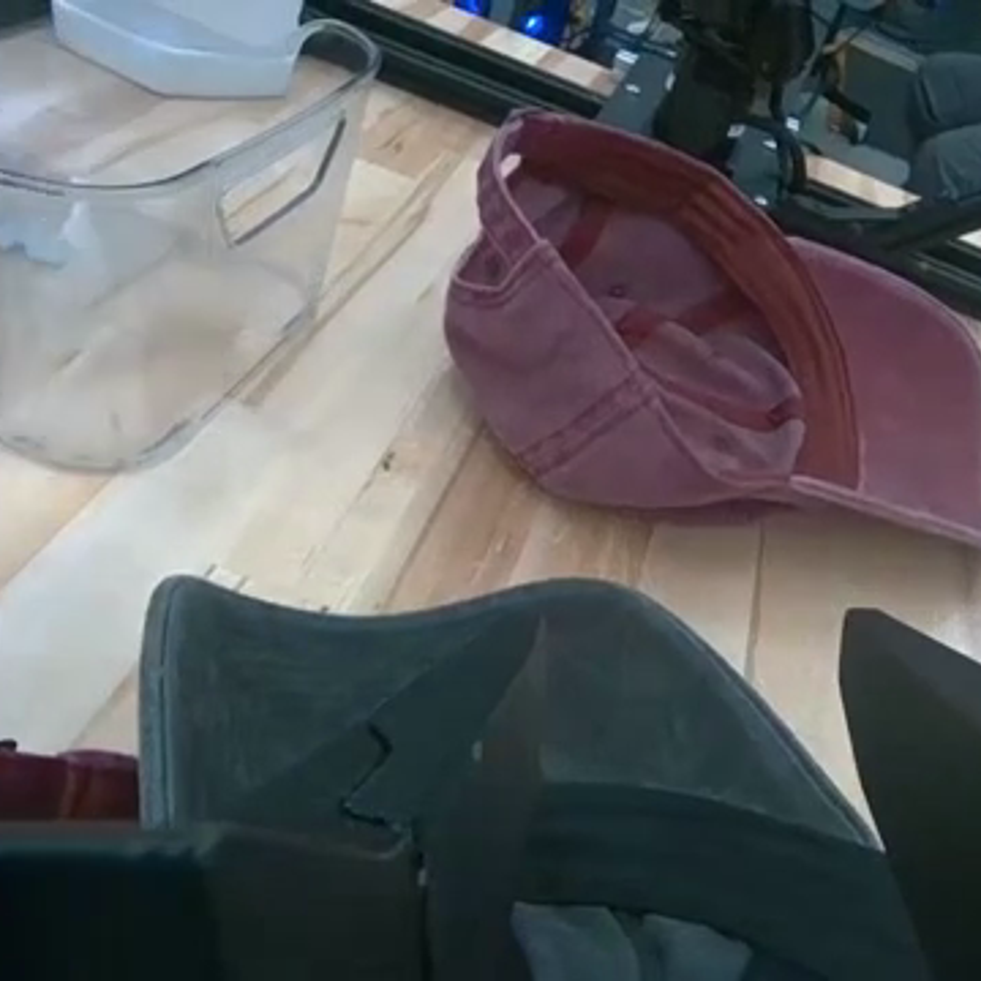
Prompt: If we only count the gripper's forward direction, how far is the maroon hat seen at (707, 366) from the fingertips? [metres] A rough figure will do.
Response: About 0.33 m.

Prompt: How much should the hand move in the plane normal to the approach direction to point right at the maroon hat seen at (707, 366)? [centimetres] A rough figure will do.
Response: Move 3 cm to the right and 3 cm down.

